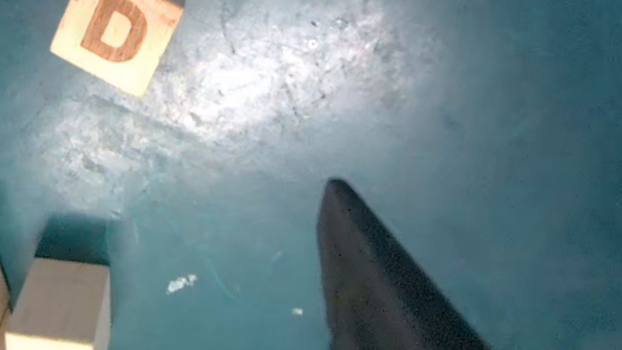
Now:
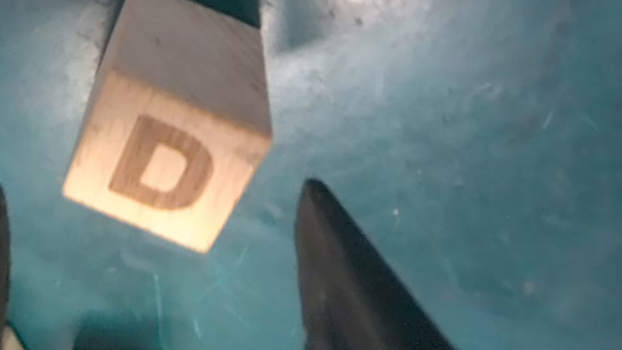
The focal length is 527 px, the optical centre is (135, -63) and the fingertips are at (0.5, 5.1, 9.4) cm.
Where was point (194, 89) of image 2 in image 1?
out of view
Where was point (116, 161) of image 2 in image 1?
[87, 24]
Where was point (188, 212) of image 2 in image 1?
[130, 64]
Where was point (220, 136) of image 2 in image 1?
[152, 6]
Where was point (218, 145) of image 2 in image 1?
[151, 12]
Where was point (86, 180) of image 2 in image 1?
[66, 39]
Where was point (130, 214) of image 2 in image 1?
[92, 66]
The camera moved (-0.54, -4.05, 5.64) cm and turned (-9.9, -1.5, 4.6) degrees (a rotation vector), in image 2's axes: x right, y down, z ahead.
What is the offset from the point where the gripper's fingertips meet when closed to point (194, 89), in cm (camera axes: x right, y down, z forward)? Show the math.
In image 1: out of view, so can't triangulate
Depth ≈ 9.2 cm
Right of the camera ≈ 1.0 cm
Down from the camera ≈ 2.5 cm
From the fingertips = (right, down, depth) − fingertips = (1.0, 2.5, 9.2) − (0.5, 5.1, 9.4) = (0.5, -2.6, -0.2) cm
Between the fingers? no
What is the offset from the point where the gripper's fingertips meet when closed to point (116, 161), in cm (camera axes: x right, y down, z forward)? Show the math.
In image 1: (87, 24)
Lens distortion: small
Without the rotation = (87, 24) rotated by (9.9, 1.5, -4.6) degrees = (105, -65)
Shift in y = -65 − 161 = -226 px
Pixels from centre = -65 − (-63) = -2 px
Depth = (focal length × move down − pixels from centre × move ahead) ÷ shift = (527 × (-4.05) − (-2) × 5.64) ÷ (-226) = (-2134.35 − (-11.28)) ÷ (-226) = -2123.07 ÷ (-226) = 9.4 cm
Right of the camera ≈ -0.3 cm
Down from the camera ≈ 3.7 cm
From the fingertips = (right, down, depth) − fingertips = (-0.3, 3.7, 9.4) − (0.5, 5.1, 9.4) = (-0.8, -1.4, 0.0) cm
Between the fingers? maybe
